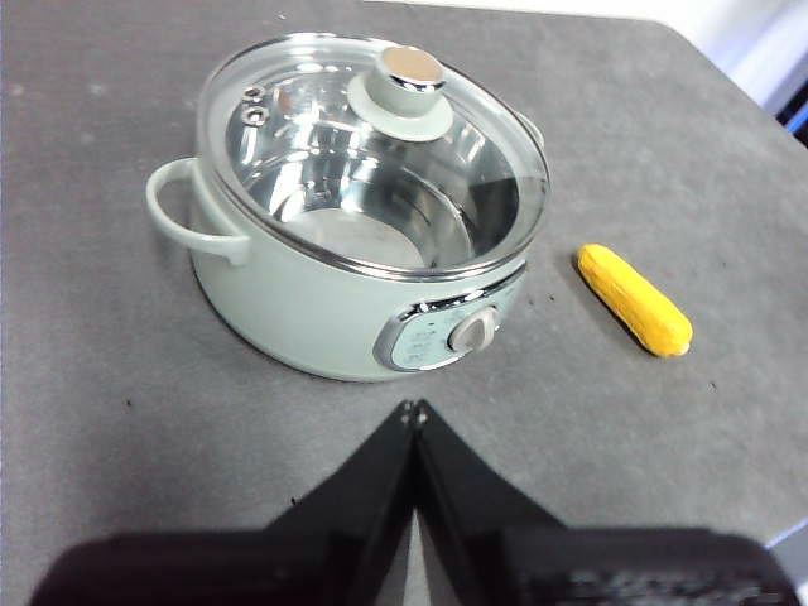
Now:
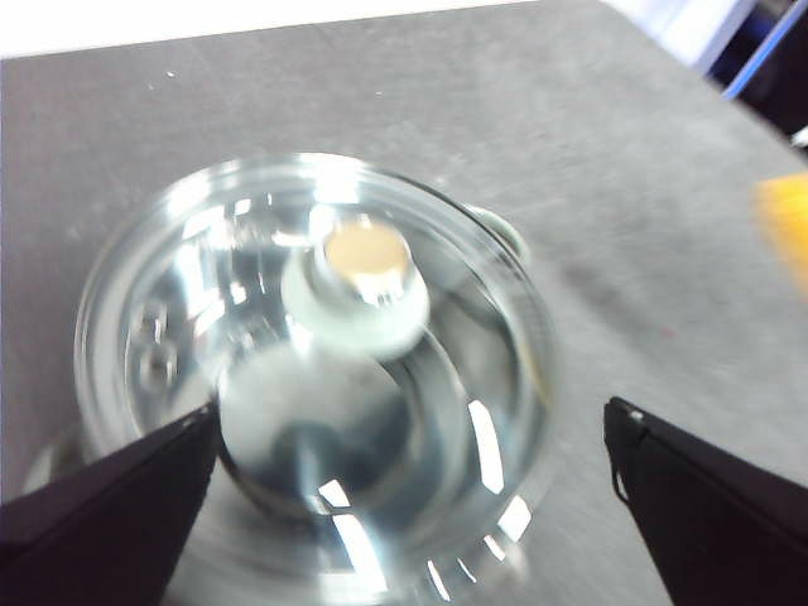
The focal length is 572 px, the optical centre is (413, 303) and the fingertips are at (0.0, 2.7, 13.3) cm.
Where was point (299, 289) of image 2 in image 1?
[361, 96]
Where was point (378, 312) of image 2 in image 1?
[413, 113]
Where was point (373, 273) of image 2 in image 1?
[414, 78]
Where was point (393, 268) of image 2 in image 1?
[429, 78]
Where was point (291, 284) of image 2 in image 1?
[355, 91]
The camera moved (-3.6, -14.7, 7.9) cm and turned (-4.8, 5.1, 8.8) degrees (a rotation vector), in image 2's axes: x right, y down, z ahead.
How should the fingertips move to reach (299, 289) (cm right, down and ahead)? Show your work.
Same point in image 1: (361, 96)
Lens distortion: small
Corrected for the turn = (361, 96) rotated by (4.8, -5.1, -8.8) degrees = (270, 52)
Parallax in y = 52 - 289 = -237 px
Pixels from centre = 52 - 303 = -251 px
Depth = (focal length * move down - pixels from centre * move ahead) / parallax = (572 * (-14.7) - (-251) * 7.9) / (-237) = (-8408.4 - (-1982.9)) / (-237) = -6425.5 / (-237) = 27.1 cm
Right of the camera = (x - centre x) * depth / focal length = (299 - 413) * 27.1 / 572 = -5.4 cm
Down from the camera = (y - centre y) * depth / focal length = (289 - 303) * 27.1 / 572 = -0.7 cm
Offset = (right, down, depth) - fingertips = (-5.4, -0.7, 27.1) - (0.0, 2.7, 13.3) = (-5.4, -3.4, 13.8) cm
Between the fingers? no
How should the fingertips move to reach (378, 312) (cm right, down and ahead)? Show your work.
Same point in image 1: (413, 113)
Lens distortion: small
Corrected for the turn = (413, 113) rotated by (4.8, -5.1, -8.8) degrees = (327, 63)
Parallax in y = 63 - 312 = -249 px
Pixels from centre = 63 - 303 = -240 px
Depth = (focal length * move down - pixels from centre * move ahead) / parallax = (572 * (-14.7) - (-240) * 7.9) / (-249) = (-8408.4 - (-1896)) / (-249) = -6512.4 / (-249) = 26.2 cm
Right of the camera = (x - centre x) * depth / focal length = (378 - 413) * 26.2 / 572 = -1.6 cm
Down from the camera = (y - centre y) * depth / focal length = (312 - 303) * 26.2 / 572 = 0.4 cm
Offset = (right, down, depth) - fingertips = (-1.6, 0.4, 26.2) - (0.0, 2.7, 13.3) = (-1.6, -2.3, 12.9) cm
Between the fingers? no
